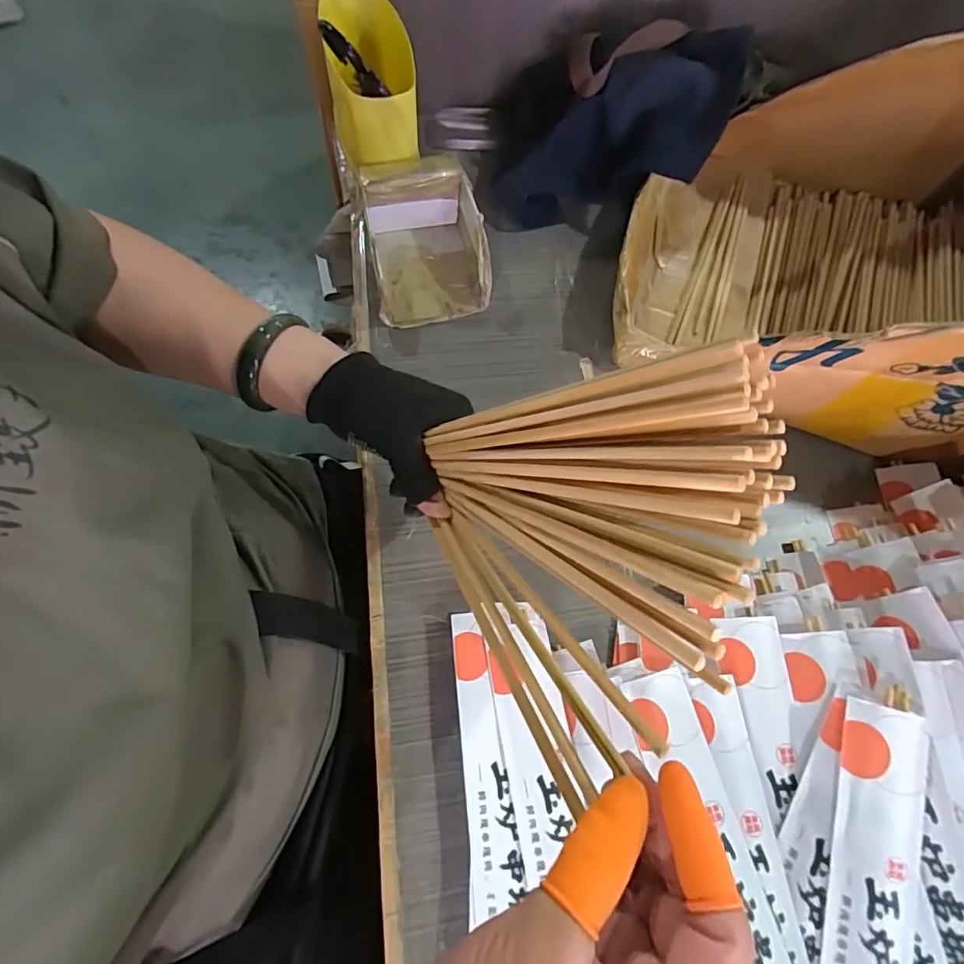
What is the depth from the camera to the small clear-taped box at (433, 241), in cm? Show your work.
Edges: (413, 161), (442, 323)
Actual size across the view: about 15.5 cm
Apparent size = sqrt((442 - 413)^2 + (323 - 161)^2) = 165 px
Focal length: about 520 px
Depth = focal length * actual size / apparent size = 520 * 15.5 / 165 = 48.8 cm
